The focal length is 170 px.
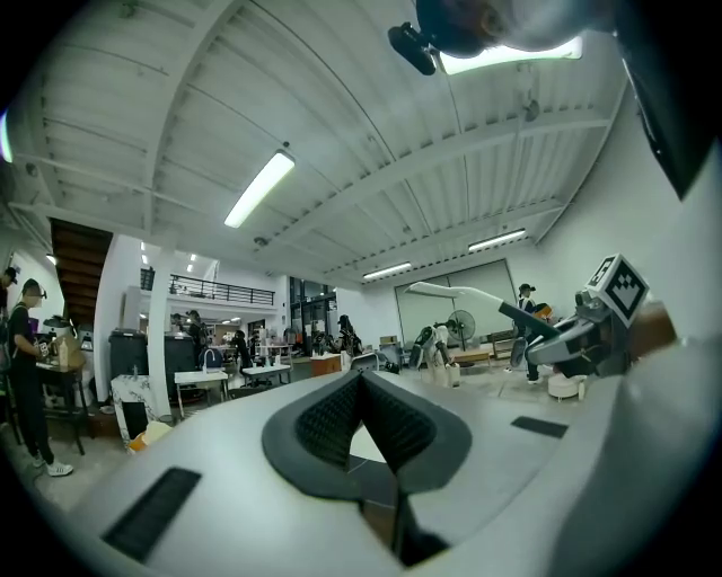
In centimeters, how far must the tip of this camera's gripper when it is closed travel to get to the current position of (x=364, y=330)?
549.5

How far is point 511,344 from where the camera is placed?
3.424 m

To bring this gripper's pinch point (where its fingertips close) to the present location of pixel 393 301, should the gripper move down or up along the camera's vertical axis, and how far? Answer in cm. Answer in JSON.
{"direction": "down", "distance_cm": 36.5}

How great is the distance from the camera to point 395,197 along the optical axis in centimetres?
211.1

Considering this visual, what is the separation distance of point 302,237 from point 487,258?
15.937 ft

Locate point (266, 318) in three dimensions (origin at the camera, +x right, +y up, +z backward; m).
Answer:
(-3.708, -1.212, -6.238)

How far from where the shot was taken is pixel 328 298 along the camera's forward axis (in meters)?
5.622

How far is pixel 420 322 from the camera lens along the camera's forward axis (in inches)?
195.05

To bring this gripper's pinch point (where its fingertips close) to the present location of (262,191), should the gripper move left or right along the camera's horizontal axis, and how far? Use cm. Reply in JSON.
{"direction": "left", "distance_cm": 91.7}

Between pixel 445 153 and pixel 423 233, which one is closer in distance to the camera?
pixel 445 153

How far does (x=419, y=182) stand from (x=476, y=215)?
5.160 feet

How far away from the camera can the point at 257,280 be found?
20.299ft

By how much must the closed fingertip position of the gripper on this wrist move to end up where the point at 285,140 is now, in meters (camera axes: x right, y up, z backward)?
(-0.671, 1.379, -1.059)

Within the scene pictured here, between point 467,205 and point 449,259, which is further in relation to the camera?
point 449,259

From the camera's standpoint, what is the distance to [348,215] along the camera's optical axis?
241.0cm

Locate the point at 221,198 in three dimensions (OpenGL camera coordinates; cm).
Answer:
(-169.8, 109.7, -161.0)

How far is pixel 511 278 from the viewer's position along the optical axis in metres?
3.838

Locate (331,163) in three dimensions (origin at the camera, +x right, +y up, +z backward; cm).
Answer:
(-29.8, 128.0, -151.6)

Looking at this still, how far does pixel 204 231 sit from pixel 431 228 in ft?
12.718

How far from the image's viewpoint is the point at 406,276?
518.4cm

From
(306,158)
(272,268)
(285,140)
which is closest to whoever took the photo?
(285,140)

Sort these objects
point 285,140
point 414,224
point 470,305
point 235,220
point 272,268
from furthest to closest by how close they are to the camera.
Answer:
point 470,305
point 272,268
point 414,224
point 235,220
point 285,140

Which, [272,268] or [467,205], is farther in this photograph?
[272,268]

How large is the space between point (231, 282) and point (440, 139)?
7.842m

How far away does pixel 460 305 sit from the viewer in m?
4.547

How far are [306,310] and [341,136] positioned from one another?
18.488 feet

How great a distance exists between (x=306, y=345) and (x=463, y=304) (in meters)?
5.780
